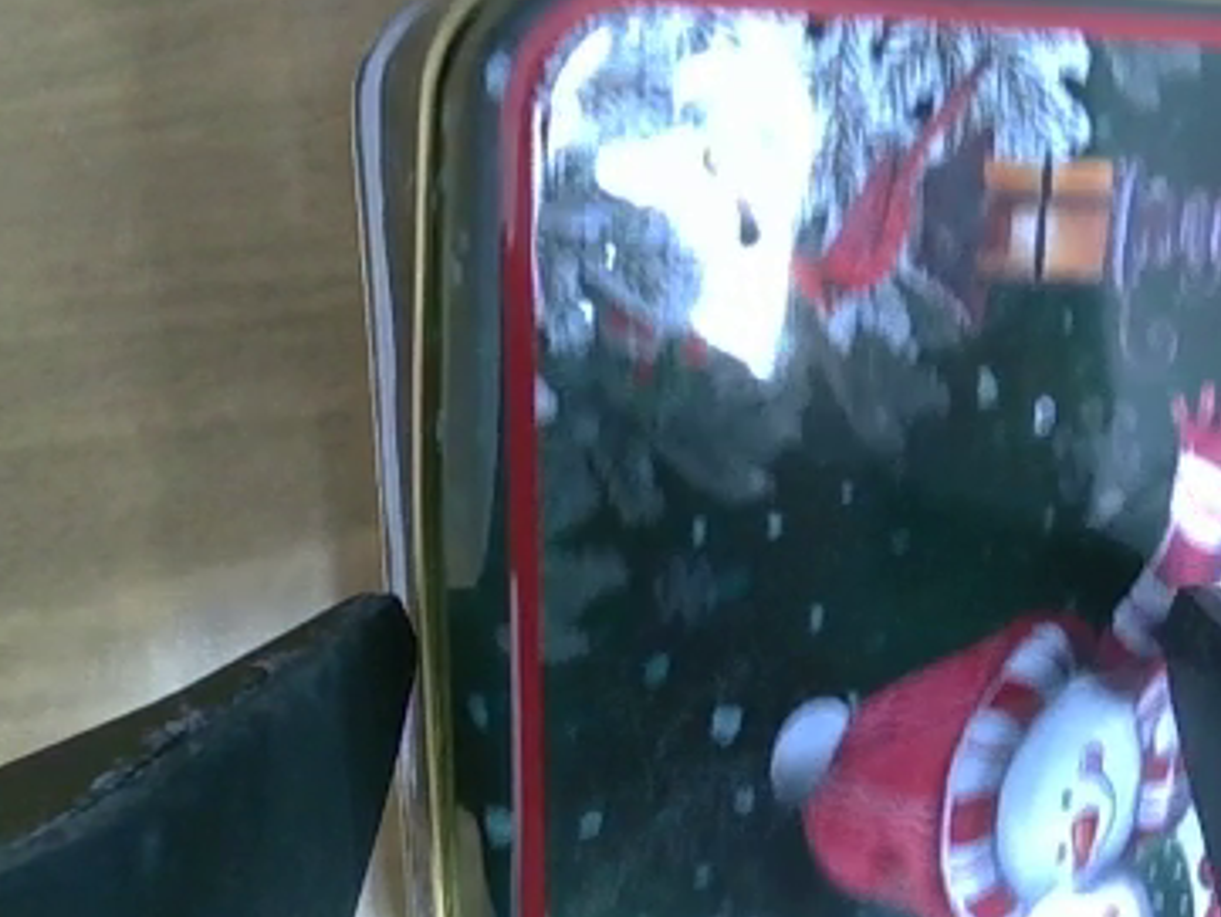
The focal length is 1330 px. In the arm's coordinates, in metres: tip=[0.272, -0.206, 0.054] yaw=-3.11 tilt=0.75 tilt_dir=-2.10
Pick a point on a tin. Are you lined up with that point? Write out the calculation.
Tin: pixel (881, 323)
Spot straight below the gripper: (783, 627)
Offset right in the picture ≈ 0.004 m
Offset up in the picture ≈ 0.036 m
Picture right, in the arm's axes = (cos(yaw), sin(yaw)) = (cos(-3.11), sin(-3.11)) = (-1.000, -0.032)
Picture up, in the arm's axes = (-sin(yaw), cos(yaw)) = (0.032, -1.000)
Move = offset right × picture right + offset up × picture up = 0.004 × (-1.000, -0.032) + 0.036 × (0.032, -1.000) = (-0.003, -0.036) m
Goal = tip + move = (0.272, -0.206) + (-0.003, -0.036) = (0.269, -0.242) m
Length of the move = √((-0.003)² + (-0.036)²) = 0.036 m
Lined up (within 0.02 m)? 0.036 ≥ 0.02, so no
